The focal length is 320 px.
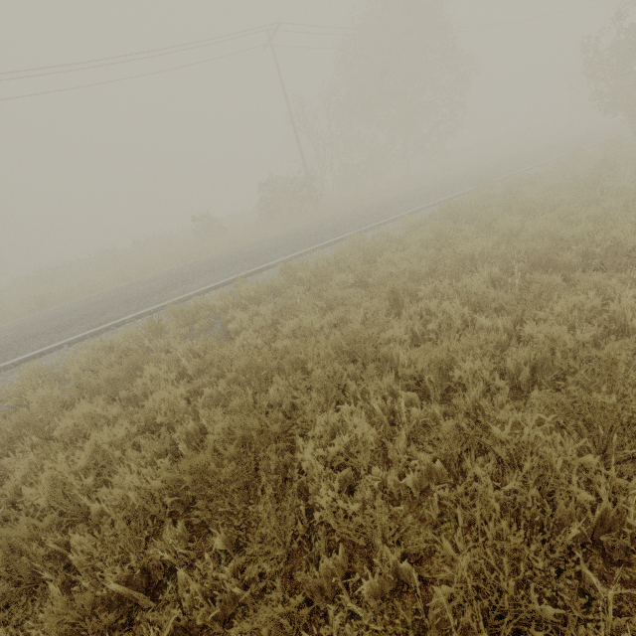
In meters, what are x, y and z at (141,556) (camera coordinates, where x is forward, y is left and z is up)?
(2.66, 1.47, -2.00)

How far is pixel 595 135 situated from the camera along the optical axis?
21.9 meters

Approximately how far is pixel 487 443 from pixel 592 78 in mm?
24423

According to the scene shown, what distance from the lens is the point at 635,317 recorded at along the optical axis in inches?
136

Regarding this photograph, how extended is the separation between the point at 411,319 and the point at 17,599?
5167 mm

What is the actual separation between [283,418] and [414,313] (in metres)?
2.62

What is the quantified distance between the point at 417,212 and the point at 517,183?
366cm

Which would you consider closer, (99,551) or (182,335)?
(99,551)

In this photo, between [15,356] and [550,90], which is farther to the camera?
[550,90]

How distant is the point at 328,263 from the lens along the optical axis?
9039 millimetres

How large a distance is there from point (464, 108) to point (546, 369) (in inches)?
1269

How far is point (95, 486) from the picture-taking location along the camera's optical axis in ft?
11.3

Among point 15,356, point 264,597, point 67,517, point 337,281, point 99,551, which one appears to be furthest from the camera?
point 15,356

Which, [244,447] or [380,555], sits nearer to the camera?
[380,555]

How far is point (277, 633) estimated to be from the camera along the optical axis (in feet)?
6.28

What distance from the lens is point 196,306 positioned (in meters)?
7.76

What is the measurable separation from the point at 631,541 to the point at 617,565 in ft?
0.62

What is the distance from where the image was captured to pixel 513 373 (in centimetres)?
333

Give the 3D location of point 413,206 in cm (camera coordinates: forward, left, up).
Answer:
(1426, -430, 501)

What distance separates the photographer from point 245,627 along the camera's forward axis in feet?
5.88

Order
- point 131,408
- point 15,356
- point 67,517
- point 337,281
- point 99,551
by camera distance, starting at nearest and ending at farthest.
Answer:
point 99,551 < point 67,517 < point 131,408 < point 337,281 < point 15,356

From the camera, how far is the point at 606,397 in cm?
216

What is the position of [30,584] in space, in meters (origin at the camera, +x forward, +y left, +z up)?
(2.77, 2.51, -2.33)
